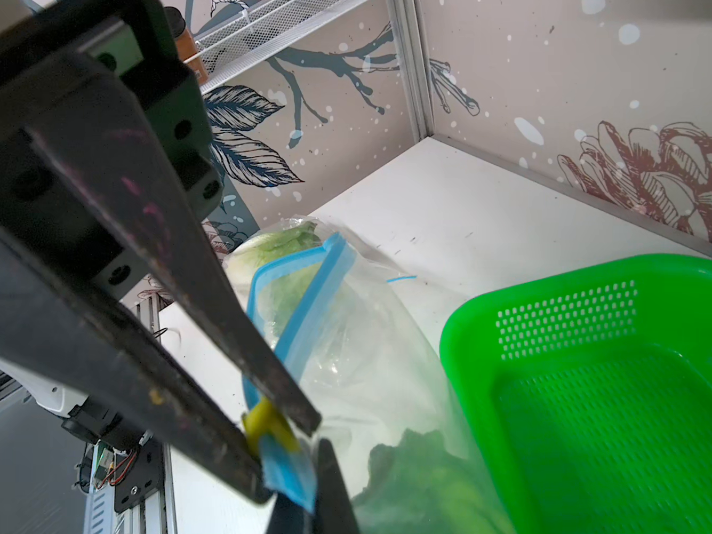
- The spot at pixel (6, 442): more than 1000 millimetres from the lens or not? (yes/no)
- no
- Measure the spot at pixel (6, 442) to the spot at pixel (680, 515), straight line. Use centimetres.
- about 95.7 centimetres
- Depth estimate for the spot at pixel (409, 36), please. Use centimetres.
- about 75.1 centimetres
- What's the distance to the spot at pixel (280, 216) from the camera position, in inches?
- about 32.9 inches
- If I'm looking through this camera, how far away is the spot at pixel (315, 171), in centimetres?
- about 82.5 centimetres
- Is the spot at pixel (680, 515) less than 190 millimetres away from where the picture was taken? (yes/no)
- no
